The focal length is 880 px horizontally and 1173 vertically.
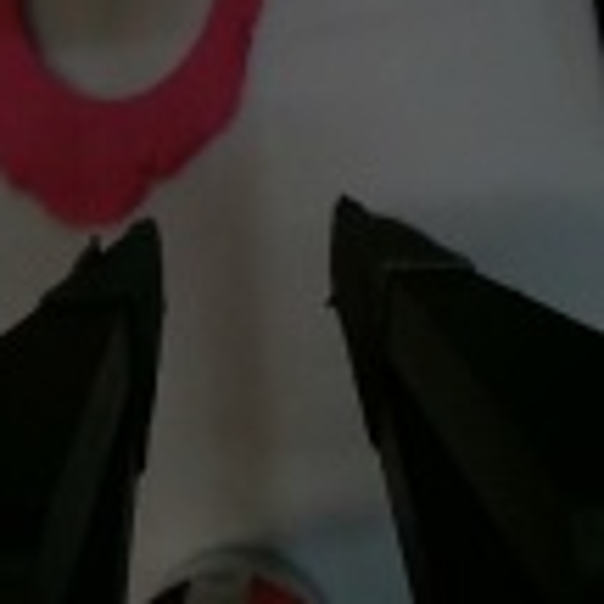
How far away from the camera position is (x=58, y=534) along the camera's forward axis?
0.252 ft

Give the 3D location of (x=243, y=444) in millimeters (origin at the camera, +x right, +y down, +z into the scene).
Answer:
(-14, 24, 207)

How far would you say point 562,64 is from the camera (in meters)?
0.21

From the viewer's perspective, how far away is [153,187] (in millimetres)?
213

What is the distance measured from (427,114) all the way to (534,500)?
0.14 metres

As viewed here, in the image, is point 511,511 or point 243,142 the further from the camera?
point 243,142

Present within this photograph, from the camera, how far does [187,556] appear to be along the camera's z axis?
205 millimetres

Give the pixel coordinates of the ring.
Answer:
(19, 58)

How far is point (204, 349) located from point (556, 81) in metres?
0.10

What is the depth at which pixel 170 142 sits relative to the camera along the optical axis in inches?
8.40

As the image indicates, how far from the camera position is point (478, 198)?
21.1cm

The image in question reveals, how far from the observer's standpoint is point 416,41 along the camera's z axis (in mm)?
214

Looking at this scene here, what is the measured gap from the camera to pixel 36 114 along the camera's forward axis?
0.21 m

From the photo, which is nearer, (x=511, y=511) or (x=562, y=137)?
(x=511, y=511)

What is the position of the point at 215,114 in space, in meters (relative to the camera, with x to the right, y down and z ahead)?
(-0.021, -0.035, 0.214)

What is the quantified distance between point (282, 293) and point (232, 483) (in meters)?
0.04

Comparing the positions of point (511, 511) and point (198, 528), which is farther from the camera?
point (198, 528)

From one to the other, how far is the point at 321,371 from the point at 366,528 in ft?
0.09
